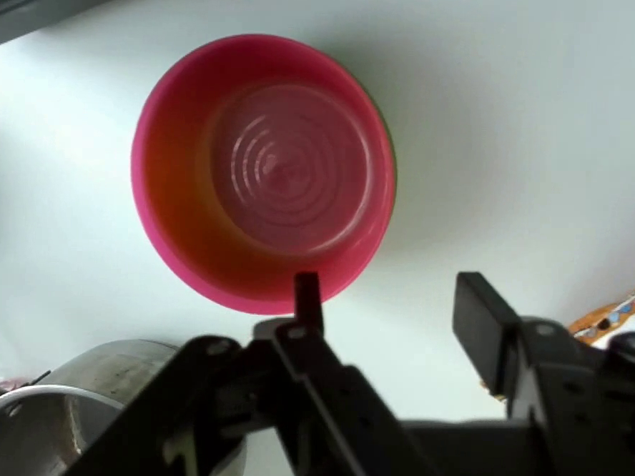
Judging from the image, how far is the metal pot near <24, 445> from the surface at <359, 463>? Answer in a sentence.
As the crow flies, the metal pot near <24, 445> to the surface at <359, 463> is 0.319 meters.
Judging from the image, how far is the pink-red bowl near <289, 173> from the lime-green bowl near <388, 168>? Answer in a sentence.
As the crow flies, the pink-red bowl near <289, 173> to the lime-green bowl near <388, 168> is 0.068 meters.
Judging from the image, how far is the surface at <428, 189> from the surface at <15, 69>? Answer in a sentence.
As the crow flies, the surface at <428, 189> to the surface at <15, 69> is 0.238 meters.
Judging from the image, how far is the surface at <267, 129> from the surface at <395, 98>? Answer in a sentence.
As the crow flies, the surface at <267, 129> to the surface at <395, 98> is 0.066 meters.
Judging from the image, how far is the surface at <426, 195> from the surface at <186, 113>? Answer in a sentence.
As the crow flies, the surface at <426, 195> to the surface at <186, 113> is 0.126 meters.
